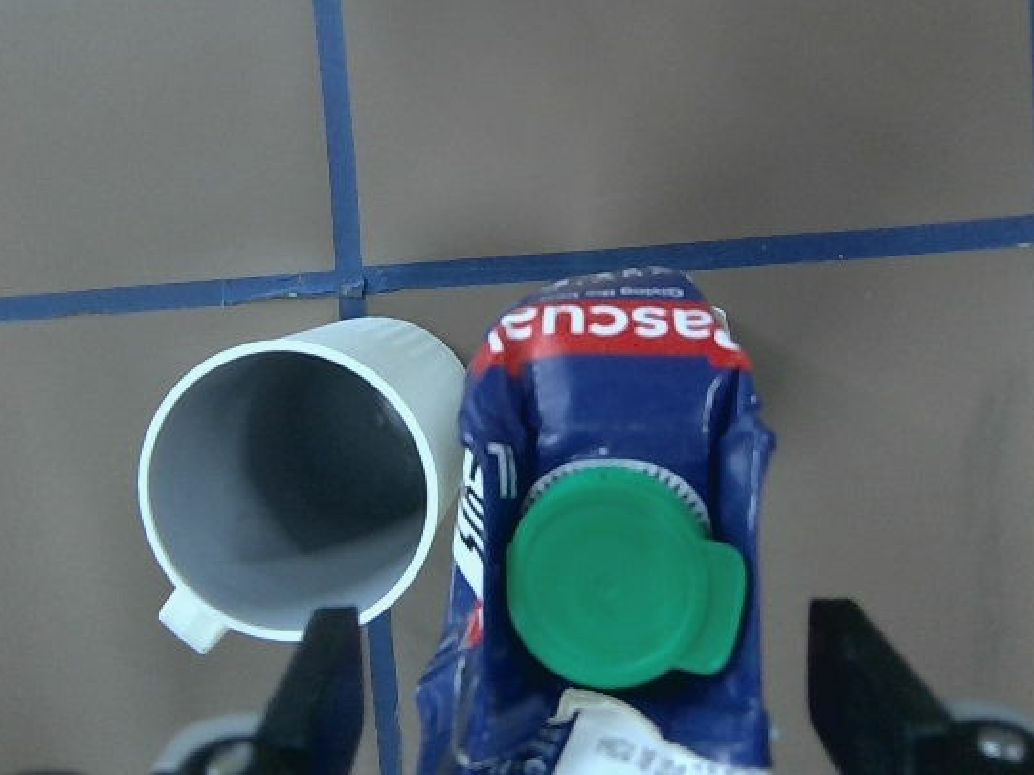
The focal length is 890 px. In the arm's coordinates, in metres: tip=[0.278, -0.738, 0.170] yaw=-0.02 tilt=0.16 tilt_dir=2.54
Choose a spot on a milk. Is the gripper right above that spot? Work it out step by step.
Milk: pixel (615, 525)
Where the gripper would land: (580, 636)
Gap right in the image ≈ 0.006 m
Gap up in the image ≈ 0.026 m
Image right, in the arm's axes = (cos(yaw), sin(yaw)) = (cos(-0.02), sin(-0.02)) = (1.000, -0.020)
Image up, in the arm's axes = (-sin(yaw), cos(yaw)) = (0.020, 1.000)
Move = gap right · image right + gap up · image up = 0.006 · (1.000, -0.020) + 0.026 · (0.020, 1.000) = (0.007, 0.026) m
New position = tip + move = (0.278, -0.738) + (0.007, 0.026) = (0.285, -0.712) m
Length of the move = √(0.007² + 0.026²) = 0.027 m
Lined up (within 0.02 m)? 0.027 ≥ 0.02, so no
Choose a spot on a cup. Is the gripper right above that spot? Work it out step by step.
Cup: pixel (290, 500)
Where the gripper would land: (580, 636)
Gap right in the image ≈ -0.112 m
Gap up in the image ≈ -0.009 m (measured parallel to the ground, though from here the point appears above the landing spot)
Image right, in the arm's axes = (cos(yaw), sin(yaw)) = (cos(-0.02), sin(-0.02)) = (1.000, -0.020)
Image up, in the arm's axes = (-sin(yaw), cos(yaw)) = (0.020, 1.000)
Move = gap right · image right + gap up · image up = -0.112 · (1.000, -0.020) + (-0.009) · (0.020, 1.000) = (-0.112, -0.007) m
New position = tip + move = (0.278, -0.738) + (-0.112, -0.007) = (0.166, -0.745) m
Length of the move = √((-0.112)² + (-0.007)²) = 0.112 m
Lined up (within 0.02 m)? 0.112 ≥ 0.02, so no
